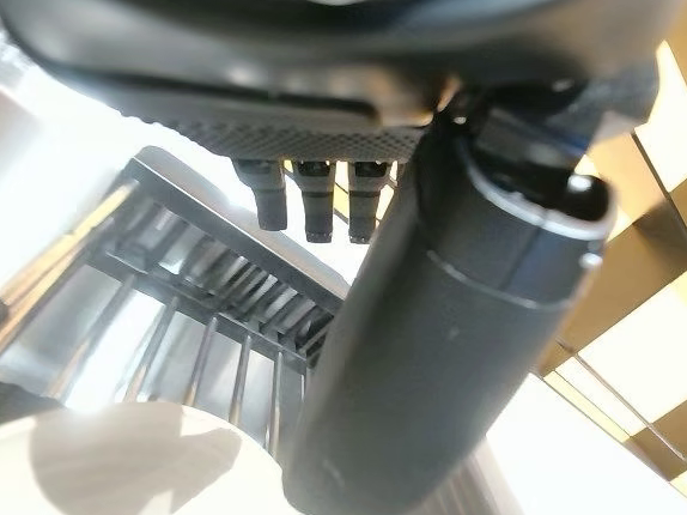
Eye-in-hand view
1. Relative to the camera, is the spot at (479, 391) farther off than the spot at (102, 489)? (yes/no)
No.
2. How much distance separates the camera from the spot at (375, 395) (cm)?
6.7 centimetres.
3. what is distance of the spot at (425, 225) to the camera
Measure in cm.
5.4 centimetres.
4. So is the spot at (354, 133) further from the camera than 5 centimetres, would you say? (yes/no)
Yes.
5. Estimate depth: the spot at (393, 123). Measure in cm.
6.1 centimetres.
